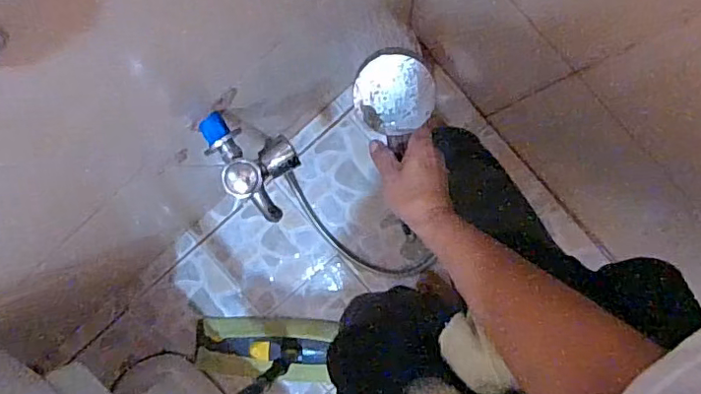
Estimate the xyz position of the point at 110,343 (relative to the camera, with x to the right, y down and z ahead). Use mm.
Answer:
(-492, 300, 1123)

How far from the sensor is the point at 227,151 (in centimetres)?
61.3

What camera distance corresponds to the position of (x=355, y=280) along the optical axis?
1113 millimetres

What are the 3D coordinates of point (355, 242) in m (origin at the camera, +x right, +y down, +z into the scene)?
(0.011, 0.093, 1.110)

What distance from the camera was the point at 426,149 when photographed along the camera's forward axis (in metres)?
0.512

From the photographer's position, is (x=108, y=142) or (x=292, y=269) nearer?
(x=108, y=142)

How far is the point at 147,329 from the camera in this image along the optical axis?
115.9cm

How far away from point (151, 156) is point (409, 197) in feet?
2.474

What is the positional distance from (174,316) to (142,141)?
0.371m

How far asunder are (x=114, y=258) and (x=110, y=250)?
0.018m

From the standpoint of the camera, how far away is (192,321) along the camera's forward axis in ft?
3.739

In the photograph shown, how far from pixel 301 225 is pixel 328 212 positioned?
0.061 metres

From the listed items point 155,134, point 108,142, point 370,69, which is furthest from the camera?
point 155,134

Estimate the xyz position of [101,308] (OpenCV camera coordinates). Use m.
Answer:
(-0.502, 0.226, 1.106)

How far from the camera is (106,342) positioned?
111.9 centimetres

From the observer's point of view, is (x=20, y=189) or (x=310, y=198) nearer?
(x=20, y=189)

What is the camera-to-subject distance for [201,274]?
1137 mm

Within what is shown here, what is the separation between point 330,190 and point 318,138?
4.21 inches

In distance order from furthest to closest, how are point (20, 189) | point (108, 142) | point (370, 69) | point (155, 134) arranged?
point (155, 134) → point (108, 142) → point (20, 189) → point (370, 69)

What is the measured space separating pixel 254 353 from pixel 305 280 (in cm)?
18.0

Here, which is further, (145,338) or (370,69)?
(145,338)

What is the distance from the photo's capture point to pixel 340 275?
3.663 feet

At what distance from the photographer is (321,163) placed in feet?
3.588
